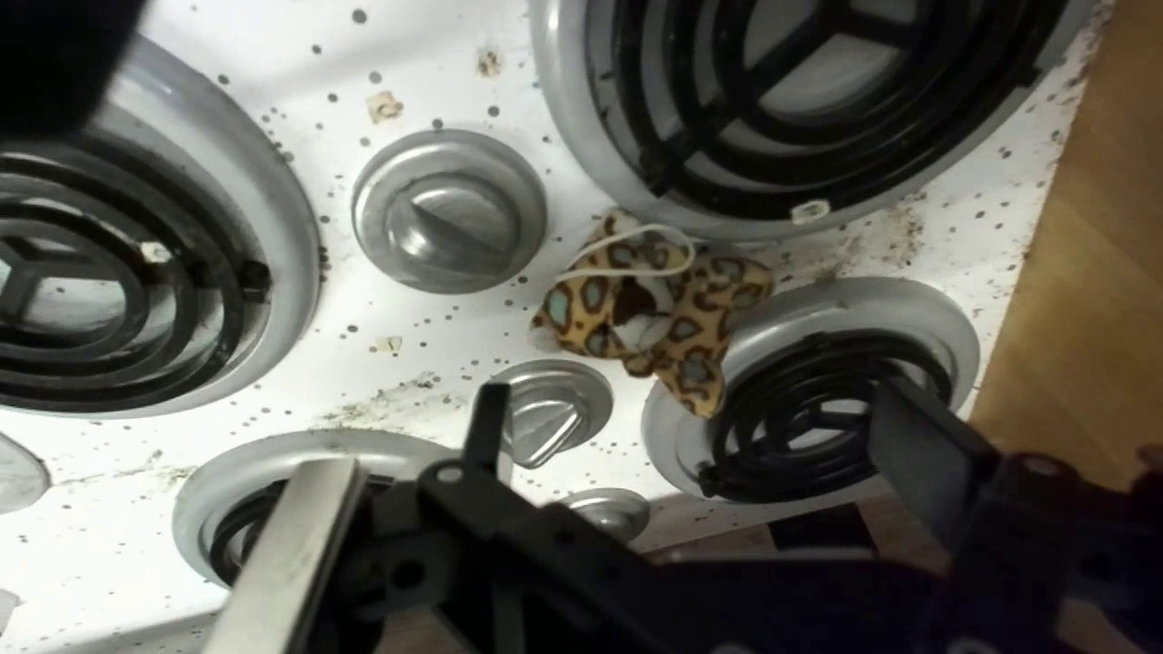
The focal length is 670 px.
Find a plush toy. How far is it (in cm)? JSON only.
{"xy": [643, 298], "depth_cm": 19.4}
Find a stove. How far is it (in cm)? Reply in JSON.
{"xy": [212, 189], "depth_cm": 16.9}
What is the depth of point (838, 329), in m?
0.232
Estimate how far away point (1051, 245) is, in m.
0.219
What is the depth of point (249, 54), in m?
0.158
